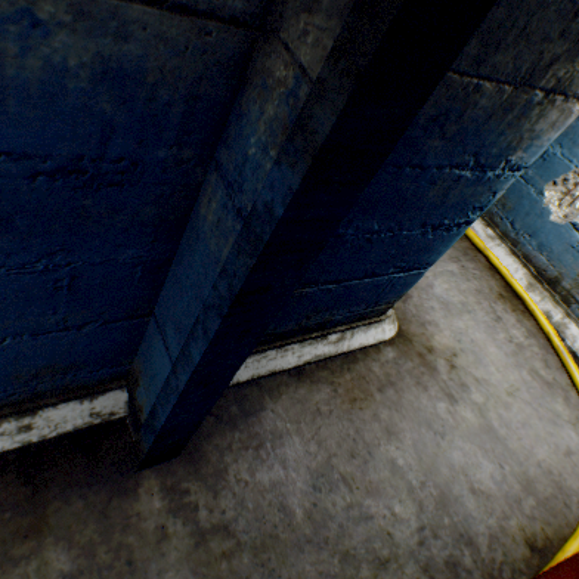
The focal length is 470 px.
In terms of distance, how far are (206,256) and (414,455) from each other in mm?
1766

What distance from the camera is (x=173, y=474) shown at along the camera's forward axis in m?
1.89

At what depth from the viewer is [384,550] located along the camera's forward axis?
2.08m

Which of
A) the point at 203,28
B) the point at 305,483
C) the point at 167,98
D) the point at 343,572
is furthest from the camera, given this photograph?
the point at 305,483

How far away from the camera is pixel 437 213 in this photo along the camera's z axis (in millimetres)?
1959

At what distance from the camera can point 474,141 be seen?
5.31ft

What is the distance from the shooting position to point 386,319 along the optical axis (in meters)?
2.80

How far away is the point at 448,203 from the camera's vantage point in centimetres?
192

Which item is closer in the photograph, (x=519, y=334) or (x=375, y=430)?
(x=375, y=430)

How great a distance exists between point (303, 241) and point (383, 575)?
1670 mm

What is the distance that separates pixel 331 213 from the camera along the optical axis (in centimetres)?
96

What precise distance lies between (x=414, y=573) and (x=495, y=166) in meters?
1.73

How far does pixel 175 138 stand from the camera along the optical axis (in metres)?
1.01

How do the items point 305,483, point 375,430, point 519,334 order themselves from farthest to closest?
point 519,334, point 375,430, point 305,483

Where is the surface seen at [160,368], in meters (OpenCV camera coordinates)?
(-0.43, 0.26, 1.57)

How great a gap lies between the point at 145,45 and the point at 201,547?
169cm

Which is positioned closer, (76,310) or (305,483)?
(76,310)

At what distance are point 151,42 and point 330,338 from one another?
1912 millimetres

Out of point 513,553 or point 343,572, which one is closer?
point 343,572

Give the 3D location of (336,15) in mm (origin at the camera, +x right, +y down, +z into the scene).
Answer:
(74, -443, 743)

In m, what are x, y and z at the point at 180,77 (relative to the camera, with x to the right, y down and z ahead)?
(-0.21, -0.41, 0.90)

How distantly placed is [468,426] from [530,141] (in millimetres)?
1640

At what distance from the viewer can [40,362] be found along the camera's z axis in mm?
1491
